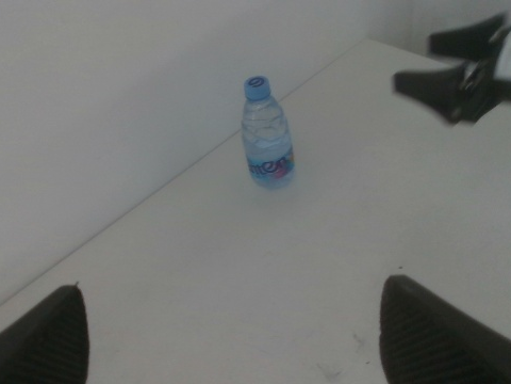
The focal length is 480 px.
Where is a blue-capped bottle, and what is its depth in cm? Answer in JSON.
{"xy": [266, 138], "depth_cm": 61.8}
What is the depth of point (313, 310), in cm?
55.0
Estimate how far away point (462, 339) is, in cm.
8.5
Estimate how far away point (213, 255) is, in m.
0.636
